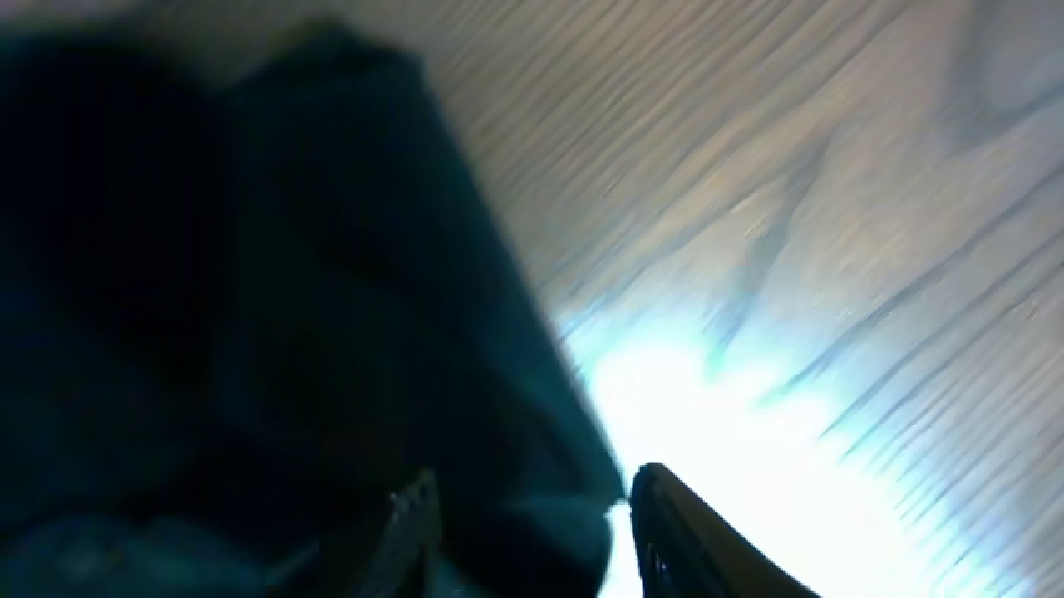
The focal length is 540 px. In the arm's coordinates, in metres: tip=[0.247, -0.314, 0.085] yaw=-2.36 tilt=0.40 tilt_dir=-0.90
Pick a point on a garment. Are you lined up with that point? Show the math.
Garment: pixel (268, 306)
Where the gripper would land: (520, 380)
Gap right in the image: about -0.086 m
Gap up in the image: about 0.026 m
Image right, in the arm's axes = (cos(yaw), sin(yaw)) = (cos(-2.36), sin(-2.36)) = (-0.710, -0.704)
Image up, in the arm's axes = (-sin(yaw), cos(yaw)) = (0.704, -0.710)
Move = gap right * image right + gap up * image up = -0.086 * (-0.710, -0.704) + 0.026 * (0.704, -0.710) = (0.079, 0.042) m
Target = tip + move = (0.247, -0.314) + (0.079, 0.042) = (0.326, -0.272) m
Distance to move = sqrt(0.079^2 + 0.042^2) = 0.089 m
Lined up (within 0.02 m)? 0.089 >= 0.02, so no
